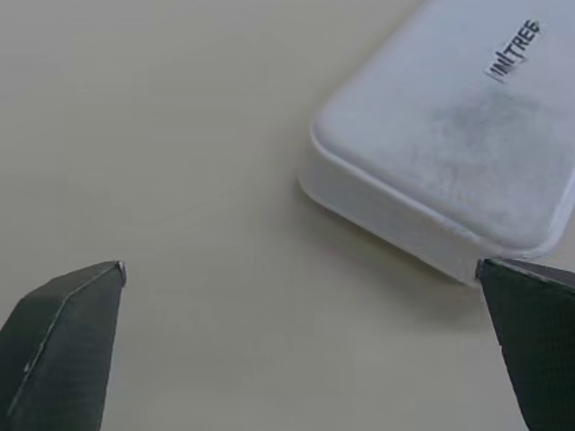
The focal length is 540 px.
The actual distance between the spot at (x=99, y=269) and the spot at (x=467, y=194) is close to 114 mm.
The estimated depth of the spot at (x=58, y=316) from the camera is 68 mm.
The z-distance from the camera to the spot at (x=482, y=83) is 194 mm.
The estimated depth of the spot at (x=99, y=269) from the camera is 89 mm.
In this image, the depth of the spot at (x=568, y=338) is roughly 75 mm.
